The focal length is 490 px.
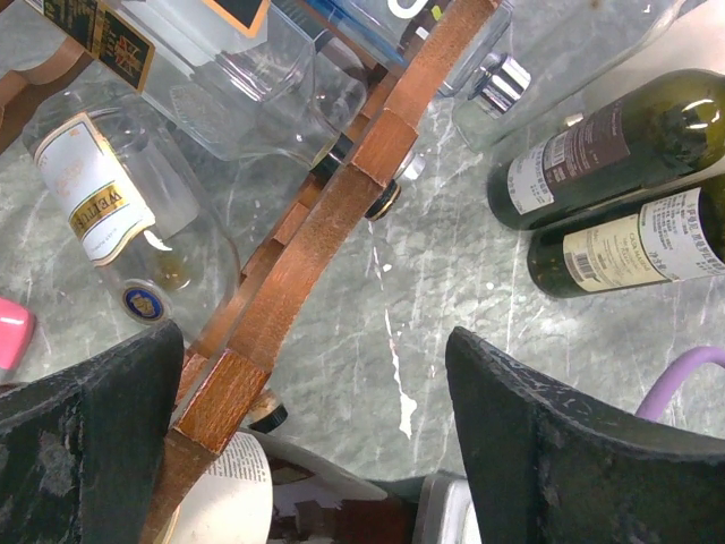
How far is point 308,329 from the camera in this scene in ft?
1.350

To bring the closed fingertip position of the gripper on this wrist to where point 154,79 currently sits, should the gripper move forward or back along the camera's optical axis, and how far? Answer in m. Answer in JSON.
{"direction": "forward", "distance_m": 0.077}

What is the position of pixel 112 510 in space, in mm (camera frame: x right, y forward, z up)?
(-51, 96, -49)

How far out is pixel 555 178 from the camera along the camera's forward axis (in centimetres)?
42.1

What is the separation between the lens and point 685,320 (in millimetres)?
590

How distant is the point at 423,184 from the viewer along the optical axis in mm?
481

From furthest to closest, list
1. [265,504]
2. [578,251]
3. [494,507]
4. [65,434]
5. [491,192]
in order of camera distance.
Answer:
[491,192] → [578,251] → [265,504] → [494,507] → [65,434]

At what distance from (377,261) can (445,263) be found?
7.1cm

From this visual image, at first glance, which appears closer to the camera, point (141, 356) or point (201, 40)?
point (141, 356)

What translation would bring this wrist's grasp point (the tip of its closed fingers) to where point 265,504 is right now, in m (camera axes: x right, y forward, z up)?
(-0.025, 0.045, -0.076)

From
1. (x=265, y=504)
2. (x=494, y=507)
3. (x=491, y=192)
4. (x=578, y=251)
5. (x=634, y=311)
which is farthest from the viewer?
(x=634, y=311)

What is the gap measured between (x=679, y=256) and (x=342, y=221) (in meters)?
0.322

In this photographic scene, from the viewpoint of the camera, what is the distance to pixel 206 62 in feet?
0.709

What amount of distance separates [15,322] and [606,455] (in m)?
0.364

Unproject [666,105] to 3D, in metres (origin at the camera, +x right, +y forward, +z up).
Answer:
(0.203, 0.336, 0.111)

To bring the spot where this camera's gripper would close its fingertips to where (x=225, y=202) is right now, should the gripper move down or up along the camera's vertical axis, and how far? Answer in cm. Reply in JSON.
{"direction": "up", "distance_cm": 7.6}

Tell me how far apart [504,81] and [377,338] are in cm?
23.3

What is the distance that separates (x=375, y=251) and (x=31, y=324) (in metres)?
0.277

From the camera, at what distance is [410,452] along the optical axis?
429mm

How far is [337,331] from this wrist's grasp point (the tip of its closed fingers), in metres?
0.275

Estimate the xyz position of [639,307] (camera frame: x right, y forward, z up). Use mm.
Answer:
(311, 564, -40)

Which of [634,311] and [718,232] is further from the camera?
[634,311]

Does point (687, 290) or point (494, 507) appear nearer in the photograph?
point (494, 507)

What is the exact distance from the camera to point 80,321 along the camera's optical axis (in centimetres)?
34.5

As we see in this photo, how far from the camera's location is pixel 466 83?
0.294 m

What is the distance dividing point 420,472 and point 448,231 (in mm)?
223

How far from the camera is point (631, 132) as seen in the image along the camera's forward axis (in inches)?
13.94
